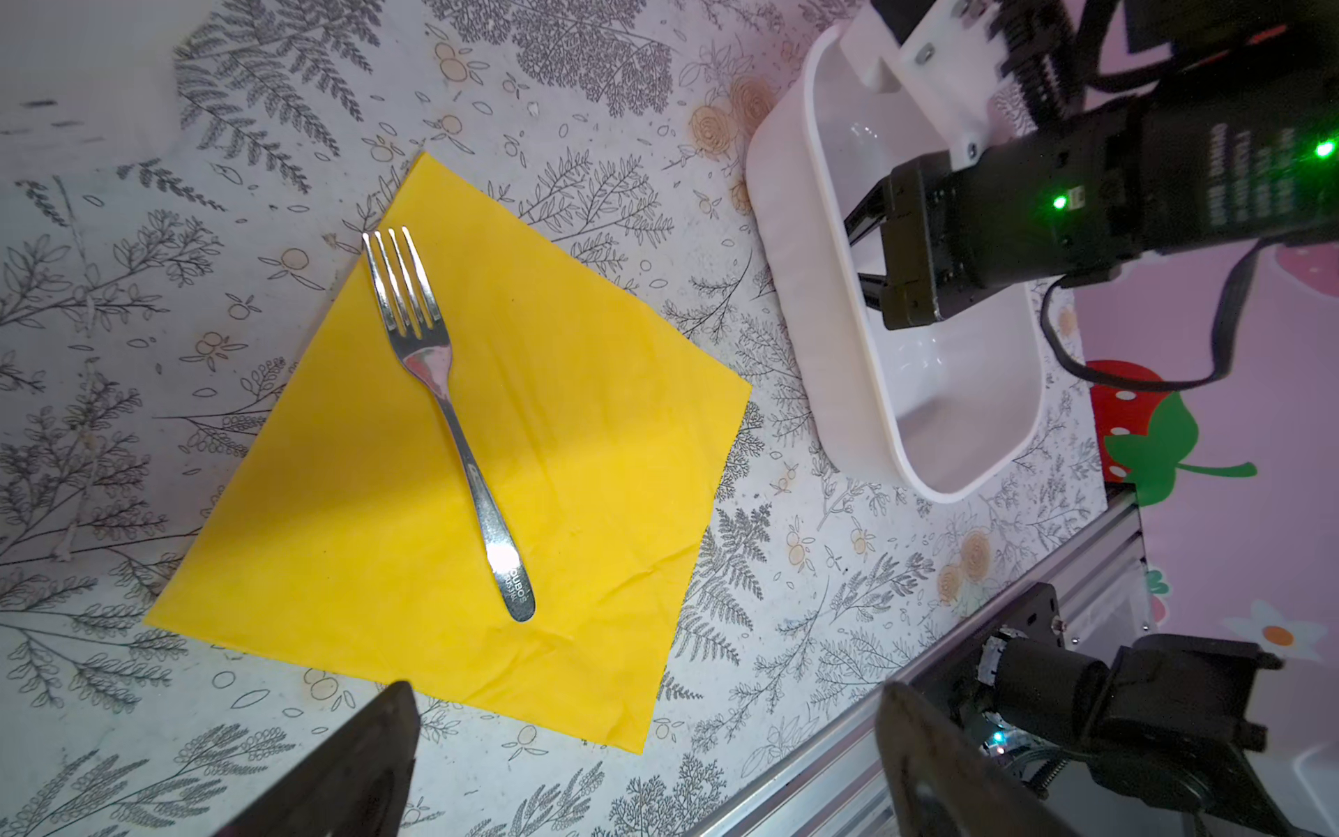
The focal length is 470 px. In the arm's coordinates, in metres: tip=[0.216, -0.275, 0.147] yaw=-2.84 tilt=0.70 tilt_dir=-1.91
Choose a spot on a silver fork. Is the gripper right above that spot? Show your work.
Silver fork: pixel (448, 406)
Spot straight below the gripper: (512, 580)
Offset right in the picture ≈ -0.029 m
Offset up in the picture ≈ 0.073 m
Picture right, in the arm's axes = (cos(yaw), sin(yaw)) = (cos(-2.84), sin(-2.84)) = (-0.955, -0.297)
Picture up, in the arm's axes = (-sin(yaw), cos(yaw)) = (0.297, -0.955)
Move = offset right · picture right + offset up · picture up = -0.029 · (-0.955, -0.297) + 0.073 · (0.297, -0.955) = (0.049, -0.061) m
New position = tip + move = (0.216, -0.275) + (0.049, -0.061) = (0.265, -0.336) m
Length of the move = √(0.049² + (-0.061)²) = 0.078 m
Lined up (within 0.02 m)? 0.078 ≥ 0.02, so no
